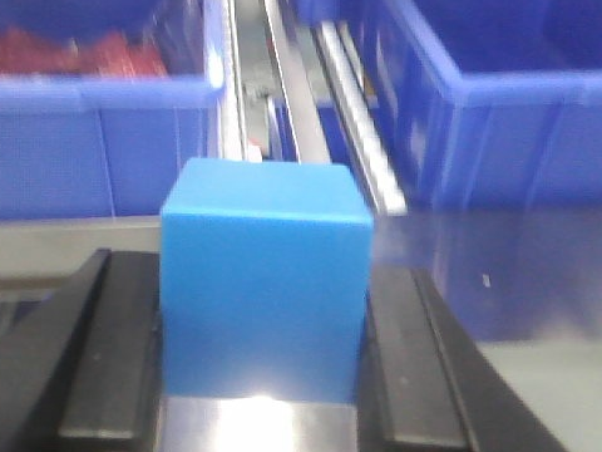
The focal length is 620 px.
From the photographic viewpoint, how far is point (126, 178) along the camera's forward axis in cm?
55.4

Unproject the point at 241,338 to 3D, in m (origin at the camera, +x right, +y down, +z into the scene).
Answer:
(-0.011, 0.020, 0.110)

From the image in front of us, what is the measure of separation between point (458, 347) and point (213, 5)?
0.582 meters

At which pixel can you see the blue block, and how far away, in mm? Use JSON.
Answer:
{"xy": [265, 275], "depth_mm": 103}

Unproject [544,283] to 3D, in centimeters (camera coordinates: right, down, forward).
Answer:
(19.3, 4.4, 52.1)

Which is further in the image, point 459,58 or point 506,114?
point 459,58

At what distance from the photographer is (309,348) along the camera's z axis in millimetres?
112

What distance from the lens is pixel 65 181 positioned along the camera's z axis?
0.546 m

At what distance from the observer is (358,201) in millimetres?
107

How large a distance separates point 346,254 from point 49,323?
0.047 meters

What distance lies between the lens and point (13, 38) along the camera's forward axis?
29.41 inches

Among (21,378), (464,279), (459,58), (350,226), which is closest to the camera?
(21,378)

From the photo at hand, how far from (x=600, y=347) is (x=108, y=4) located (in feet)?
2.503

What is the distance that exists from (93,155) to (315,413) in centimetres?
28.8

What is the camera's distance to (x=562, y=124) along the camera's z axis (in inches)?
22.46

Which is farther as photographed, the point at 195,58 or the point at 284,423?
the point at 195,58

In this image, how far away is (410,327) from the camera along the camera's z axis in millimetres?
104

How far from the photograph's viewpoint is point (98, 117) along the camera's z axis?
49.7cm
